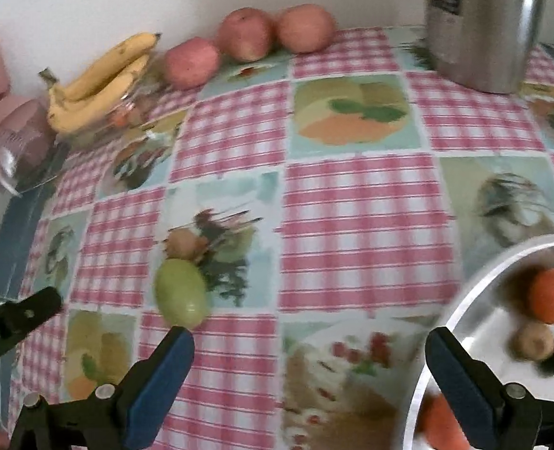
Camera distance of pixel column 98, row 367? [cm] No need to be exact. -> 21 centimetres
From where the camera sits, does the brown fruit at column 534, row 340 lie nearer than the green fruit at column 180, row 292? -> yes
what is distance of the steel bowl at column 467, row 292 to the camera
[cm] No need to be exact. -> 13 centimetres
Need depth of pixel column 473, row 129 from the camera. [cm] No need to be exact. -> 21 centimetres
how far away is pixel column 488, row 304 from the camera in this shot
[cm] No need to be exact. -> 14 centimetres
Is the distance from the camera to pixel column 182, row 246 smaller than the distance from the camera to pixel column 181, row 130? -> yes
